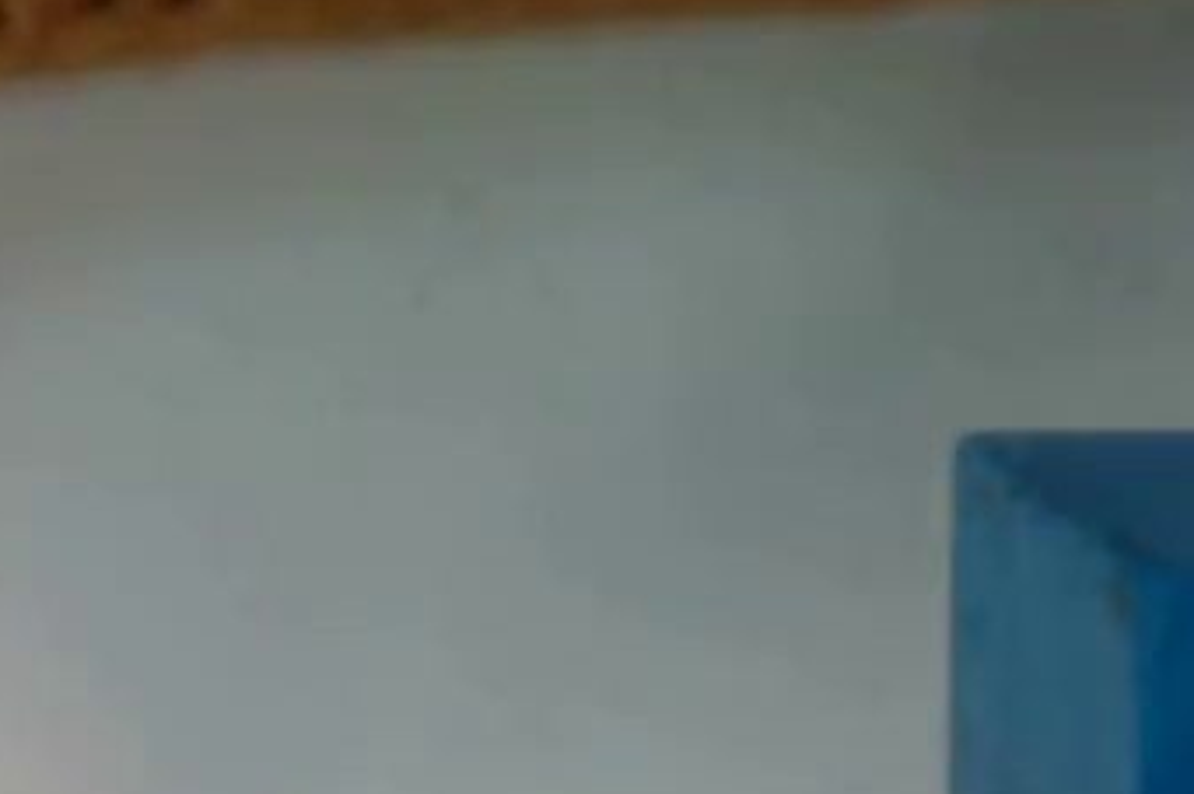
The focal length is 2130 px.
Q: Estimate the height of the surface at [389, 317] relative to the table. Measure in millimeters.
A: 0 mm
